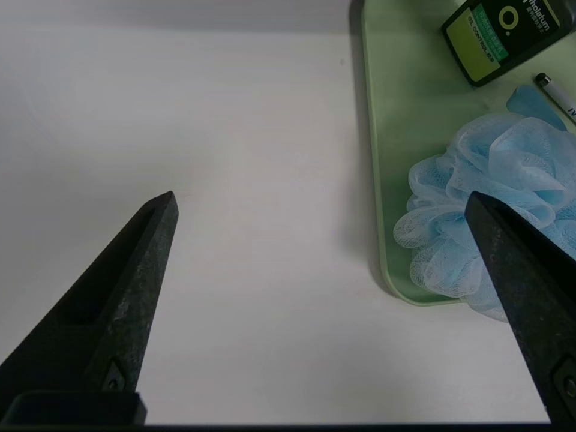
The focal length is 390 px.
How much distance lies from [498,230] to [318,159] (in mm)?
215

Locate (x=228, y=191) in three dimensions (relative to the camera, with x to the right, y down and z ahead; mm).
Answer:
(-45, -19, 295)

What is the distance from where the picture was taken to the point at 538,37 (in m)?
0.256

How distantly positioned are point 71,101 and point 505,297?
11.79 inches

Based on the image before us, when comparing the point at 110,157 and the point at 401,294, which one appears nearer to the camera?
the point at 110,157

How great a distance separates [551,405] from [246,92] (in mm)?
275

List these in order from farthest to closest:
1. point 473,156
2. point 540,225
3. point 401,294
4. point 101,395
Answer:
1. point 401,294
2. point 473,156
3. point 540,225
4. point 101,395

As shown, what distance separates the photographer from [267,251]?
0.974 feet

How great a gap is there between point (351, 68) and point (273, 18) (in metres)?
0.075

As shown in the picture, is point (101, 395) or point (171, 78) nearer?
point (101, 395)

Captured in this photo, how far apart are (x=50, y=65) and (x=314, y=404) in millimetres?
320

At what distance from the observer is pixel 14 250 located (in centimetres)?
26.7

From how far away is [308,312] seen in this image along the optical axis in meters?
0.299

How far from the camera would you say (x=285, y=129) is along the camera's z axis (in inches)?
12.05

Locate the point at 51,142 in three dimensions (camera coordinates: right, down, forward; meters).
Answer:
(-0.170, -0.053, 0.276)

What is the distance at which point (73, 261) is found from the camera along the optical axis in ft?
0.895

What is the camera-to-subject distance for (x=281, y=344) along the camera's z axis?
29.4 cm

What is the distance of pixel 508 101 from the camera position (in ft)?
1.116

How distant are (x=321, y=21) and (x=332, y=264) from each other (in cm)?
19.9

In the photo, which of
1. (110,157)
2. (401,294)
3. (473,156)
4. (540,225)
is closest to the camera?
(540,225)

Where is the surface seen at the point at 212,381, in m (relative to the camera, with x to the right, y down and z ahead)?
(-0.055, 0.121, 0.283)

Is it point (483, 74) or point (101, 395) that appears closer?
point (101, 395)

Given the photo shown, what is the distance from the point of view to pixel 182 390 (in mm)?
279
